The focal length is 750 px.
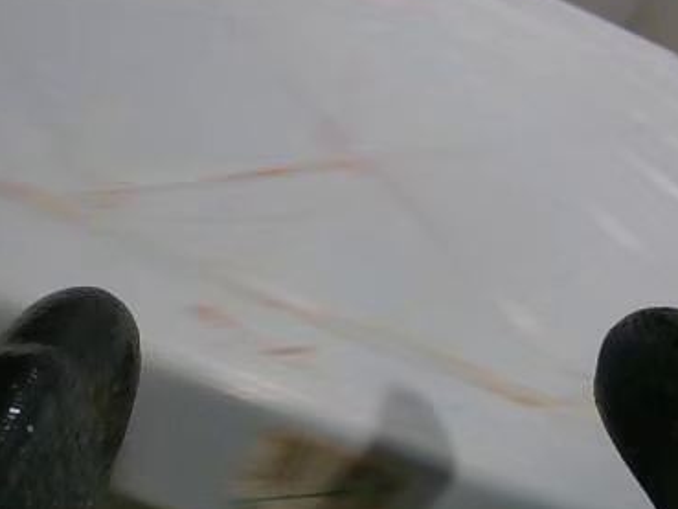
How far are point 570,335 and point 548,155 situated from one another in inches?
6.08

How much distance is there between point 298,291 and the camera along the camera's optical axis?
0.173 m

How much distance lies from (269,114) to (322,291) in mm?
91

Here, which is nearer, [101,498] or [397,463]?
[101,498]

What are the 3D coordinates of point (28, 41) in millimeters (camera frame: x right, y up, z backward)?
(-90, 62, -215)

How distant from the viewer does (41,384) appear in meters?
0.070

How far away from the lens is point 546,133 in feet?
1.227

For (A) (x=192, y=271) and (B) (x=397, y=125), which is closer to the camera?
(A) (x=192, y=271)

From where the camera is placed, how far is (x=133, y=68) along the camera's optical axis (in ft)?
0.754

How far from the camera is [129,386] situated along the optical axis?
0.319 feet

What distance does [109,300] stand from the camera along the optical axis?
3.75 inches

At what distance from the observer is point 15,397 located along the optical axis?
0.068 m

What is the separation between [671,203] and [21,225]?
0.316 m

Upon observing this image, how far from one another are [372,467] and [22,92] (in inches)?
5.06

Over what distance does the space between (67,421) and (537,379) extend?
0.137m

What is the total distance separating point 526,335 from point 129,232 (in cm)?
10.7

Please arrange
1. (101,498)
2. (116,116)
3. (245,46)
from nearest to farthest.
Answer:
(101,498) < (116,116) < (245,46)

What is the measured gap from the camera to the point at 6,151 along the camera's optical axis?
167 mm

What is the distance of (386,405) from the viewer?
15.3cm

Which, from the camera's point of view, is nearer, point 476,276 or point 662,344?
point 662,344

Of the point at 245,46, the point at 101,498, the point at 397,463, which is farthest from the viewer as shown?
the point at 245,46

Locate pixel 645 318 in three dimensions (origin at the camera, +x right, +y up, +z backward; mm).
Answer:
(39, -8, -94)

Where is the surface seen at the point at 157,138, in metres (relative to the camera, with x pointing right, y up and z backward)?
(-0.049, 0.031, -0.202)
